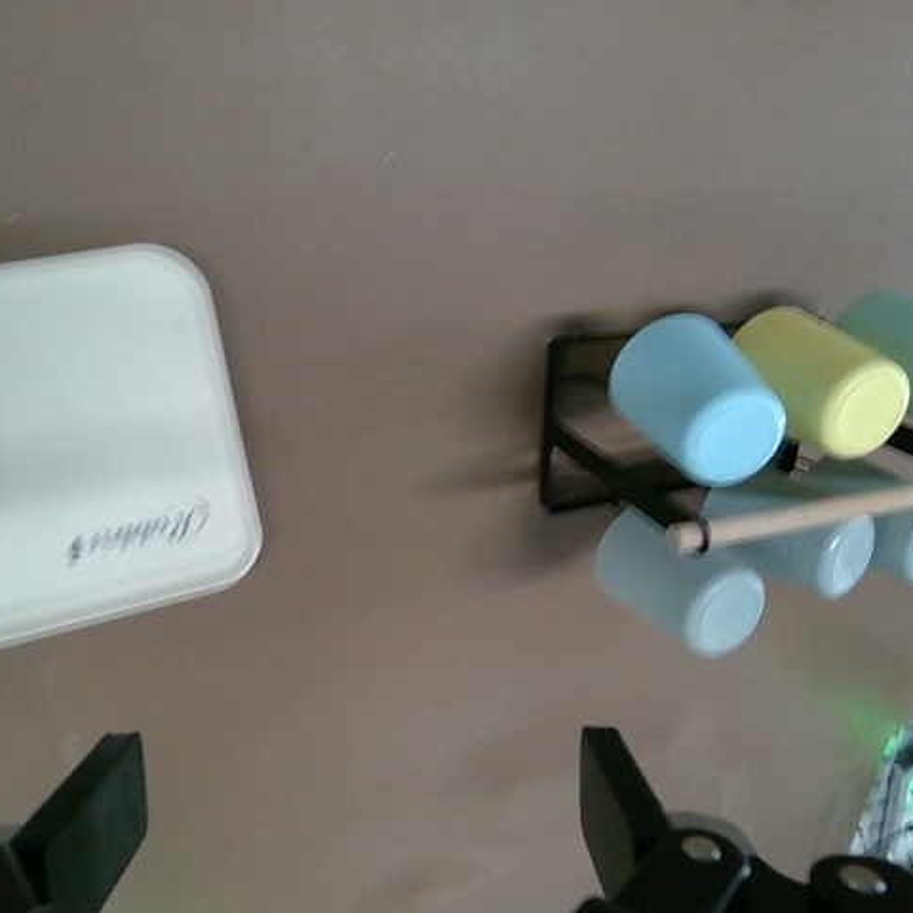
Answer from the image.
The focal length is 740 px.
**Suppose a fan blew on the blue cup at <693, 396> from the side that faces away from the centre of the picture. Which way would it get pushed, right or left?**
Left.

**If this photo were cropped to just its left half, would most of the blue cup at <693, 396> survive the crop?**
No.

